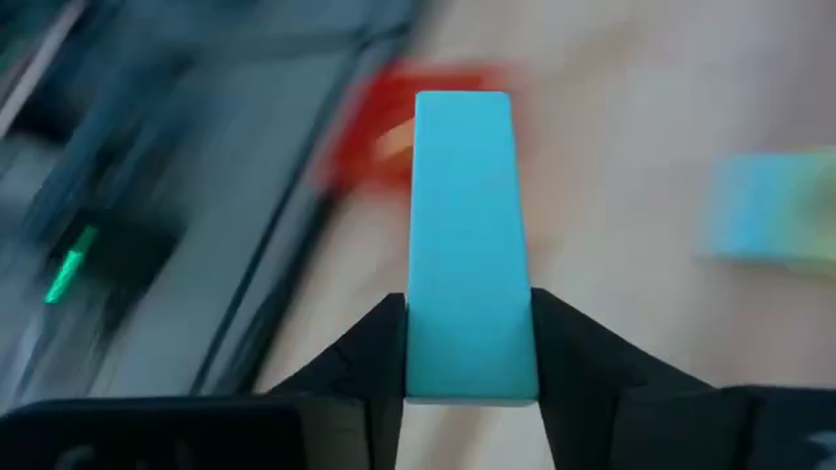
The light blue bar near 472,360 is roughly 2.8 cm across.
The light blue bar near 472,360 is at a depth of 9.1 cm.
